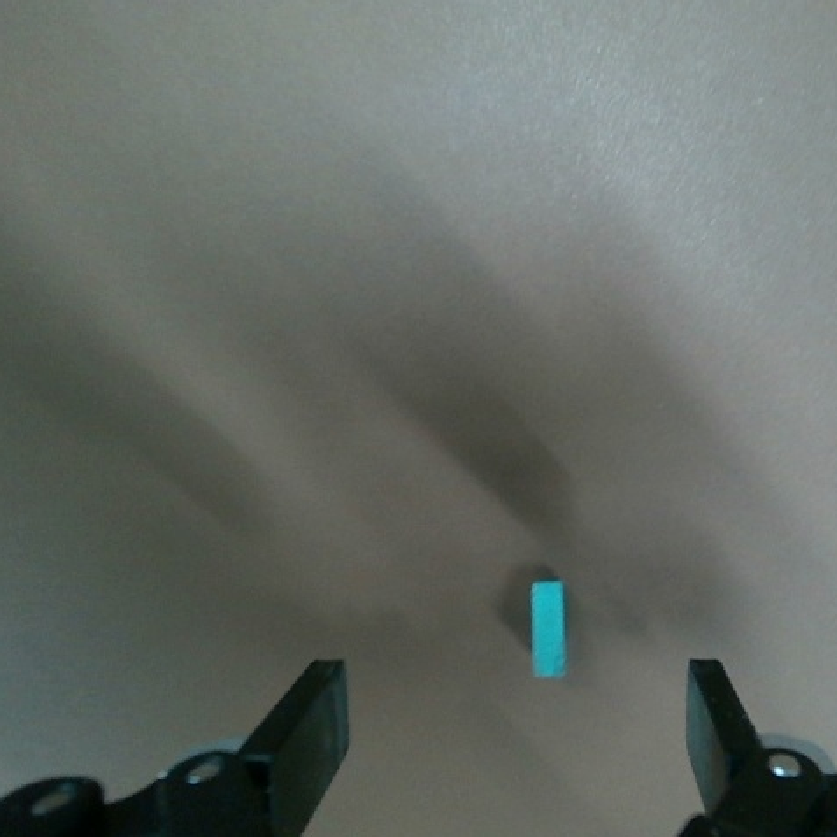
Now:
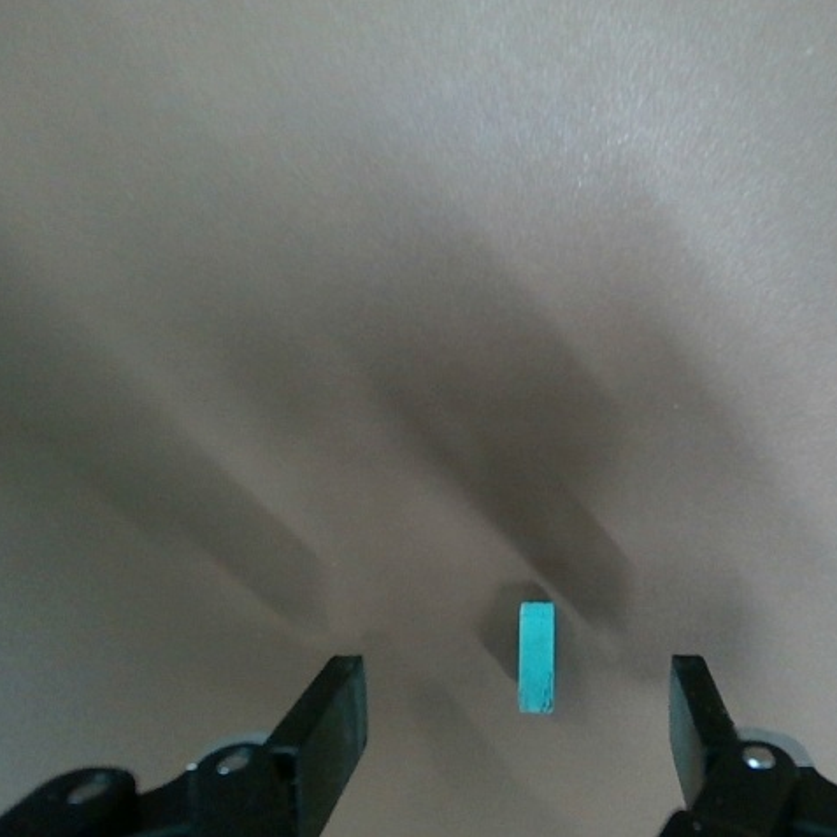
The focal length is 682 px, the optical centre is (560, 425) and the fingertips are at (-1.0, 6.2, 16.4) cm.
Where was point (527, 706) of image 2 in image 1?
[540, 671]
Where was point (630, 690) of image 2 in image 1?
[634, 656]
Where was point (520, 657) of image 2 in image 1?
[533, 629]
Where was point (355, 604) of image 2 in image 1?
[364, 575]
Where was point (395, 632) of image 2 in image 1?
[406, 601]
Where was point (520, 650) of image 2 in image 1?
[533, 624]
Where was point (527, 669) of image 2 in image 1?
[540, 639]
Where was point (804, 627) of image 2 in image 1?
[790, 602]
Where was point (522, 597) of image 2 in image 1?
[532, 576]
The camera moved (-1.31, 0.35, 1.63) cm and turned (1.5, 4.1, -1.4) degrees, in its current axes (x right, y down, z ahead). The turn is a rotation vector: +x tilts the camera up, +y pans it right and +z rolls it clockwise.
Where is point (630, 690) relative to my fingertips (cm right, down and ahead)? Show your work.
In image 1: (634, 656)
Lens distortion: small
Corrected for the turn = (634, 656) rotated by (-1.5, -4.1, 1.4) degrees = (579, 676)
Parallax in x = 579 - 630 = -51 px
Pixels from centre = 579 - 560 = 19 px
Depth = (focal length * move right - pixels from centre * move ahead) / parallax = (682 * (-1.31) - 19 * 1.63) / (-51) = (-893.42 - 30.97) / (-51) = -924.39 / (-51) = 18.1 cm
Right of the camera = (x - centre x) * depth / focal length = (630 - 560) * 18.1 / 682 = 1.9 cm
Down from the camera = (y - centre y) * depth / focal length = (690 - 425) * 18.1 / 682 = 7.0 cm
Offset = (right, down, depth) - fingertips = (1.9, 7.0, 18.1) - (-1.0, 6.2, 16.4) = (2.9, 0.8, 1.7) cm
Between the fingers? no
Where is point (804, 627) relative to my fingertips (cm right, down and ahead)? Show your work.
In image 1: (790, 602)
Lens distortion: small
Corrected for the turn = (790, 602) rotated by (-1.5, -4.1, 1.4) degrees = (734, 622)
Parallax in x = 734 - 804 = -70 px
Pixels from centre = 734 - 560 = 174 px
Depth = (focal length * move right - pixels from centre * move ahead) / parallax = (682 * (-1.31) - 174 * 1.63) / (-70) = (-893.42 - 283.62) / (-70) = -1177.04 / (-70) = 16.8 cm
Right of the camera = (x - centre x) * depth / focal length = (804 - 560) * 16.8 / 682 = 6.0 cm
Down from the camera = (y - centre y) * depth / focal length = (627 - 425) * 16.8 / 682 = 5.0 cm
Offset = (right, down, depth) - fingertips = (6.0, 5.0, 16.8) - (-1.0, 6.2, 16.4) = (7.0, -1.2, 0.4) cm
Between the fingers? no
